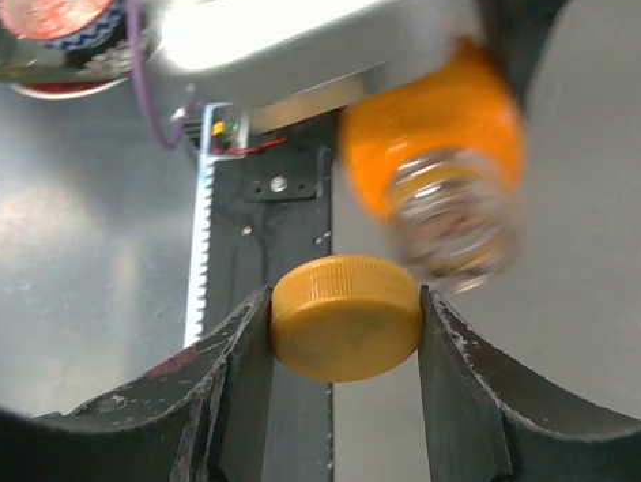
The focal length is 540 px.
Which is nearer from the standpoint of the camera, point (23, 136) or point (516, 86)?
point (516, 86)

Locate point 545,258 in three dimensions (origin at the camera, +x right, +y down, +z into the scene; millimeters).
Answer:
(193, 15, 445)

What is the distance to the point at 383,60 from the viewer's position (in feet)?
0.275

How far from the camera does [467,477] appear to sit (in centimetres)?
8.9

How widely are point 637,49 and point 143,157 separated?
0.498 metres

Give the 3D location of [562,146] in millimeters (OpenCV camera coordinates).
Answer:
(223, -87, 472)

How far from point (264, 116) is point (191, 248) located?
426 millimetres

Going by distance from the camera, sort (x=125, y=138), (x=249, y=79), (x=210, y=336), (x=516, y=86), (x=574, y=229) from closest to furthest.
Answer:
(x=249, y=79)
(x=210, y=336)
(x=516, y=86)
(x=574, y=229)
(x=125, y=138)

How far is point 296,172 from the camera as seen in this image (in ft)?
1.654

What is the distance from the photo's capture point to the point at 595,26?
0.502m

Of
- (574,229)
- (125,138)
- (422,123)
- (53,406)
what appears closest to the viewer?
(422,123)

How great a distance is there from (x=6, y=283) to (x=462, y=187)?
514 millimetres

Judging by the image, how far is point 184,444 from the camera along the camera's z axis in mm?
69

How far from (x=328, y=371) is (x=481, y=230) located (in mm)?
60

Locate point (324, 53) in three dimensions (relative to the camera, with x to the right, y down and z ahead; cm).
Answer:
(0.1, -2.8, 8.0)

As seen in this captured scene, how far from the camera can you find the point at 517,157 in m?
0.176

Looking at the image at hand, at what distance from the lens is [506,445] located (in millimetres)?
67

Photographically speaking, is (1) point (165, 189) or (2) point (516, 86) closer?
(2) point (516, 86)

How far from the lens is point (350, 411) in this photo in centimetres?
43.8

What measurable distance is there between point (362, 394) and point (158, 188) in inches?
10.89

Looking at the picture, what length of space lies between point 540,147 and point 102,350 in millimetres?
437

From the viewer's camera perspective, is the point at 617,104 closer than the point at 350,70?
No

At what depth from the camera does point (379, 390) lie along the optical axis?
1.441 feet
